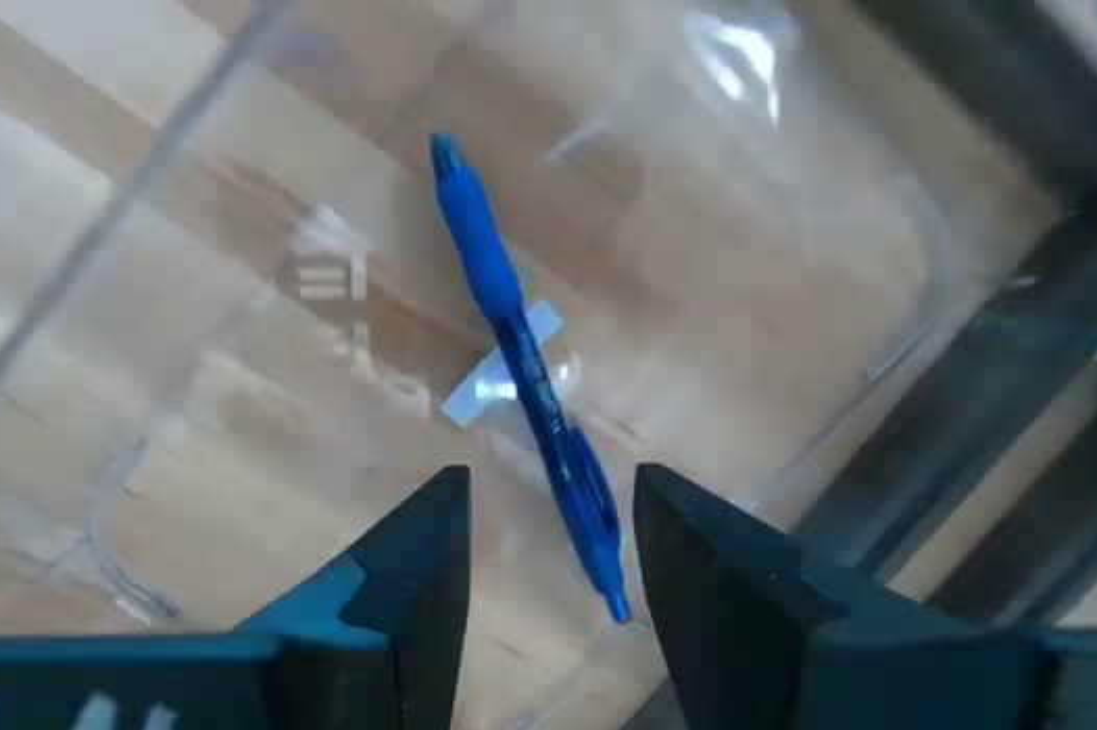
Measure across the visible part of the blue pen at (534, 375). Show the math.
True size ≈ 14.2 cm
Endpoints: (437, 134), (629, 610)
Size in pixels = √((629 - 437)² + (610 - 134)²) = 513 px
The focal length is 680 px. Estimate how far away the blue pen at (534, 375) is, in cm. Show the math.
Depth = focal length · true size / size in pixels = 680 · 14.2 / 513 = 18.8 cm
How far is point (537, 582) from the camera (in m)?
0.203
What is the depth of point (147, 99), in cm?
15.9
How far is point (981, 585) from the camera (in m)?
0.210
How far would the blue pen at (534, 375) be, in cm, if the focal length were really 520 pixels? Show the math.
Depth = focal length · true size / size in pixels = 520 · 14.2 / 513 = 14.4 cm
